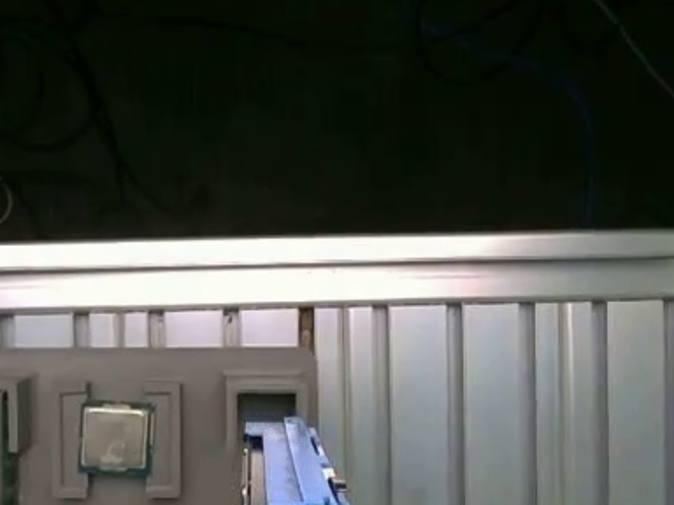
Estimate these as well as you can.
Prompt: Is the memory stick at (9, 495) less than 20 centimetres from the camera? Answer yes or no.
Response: No.

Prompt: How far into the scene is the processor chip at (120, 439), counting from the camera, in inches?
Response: 13.1 inches.

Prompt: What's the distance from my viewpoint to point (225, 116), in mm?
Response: 1197 millimetres.

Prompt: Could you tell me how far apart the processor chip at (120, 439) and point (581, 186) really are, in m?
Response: 1.106 metres.

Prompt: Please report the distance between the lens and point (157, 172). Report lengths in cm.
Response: 117.6 centimetres.

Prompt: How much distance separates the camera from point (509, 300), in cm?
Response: 38.7 centimetres.

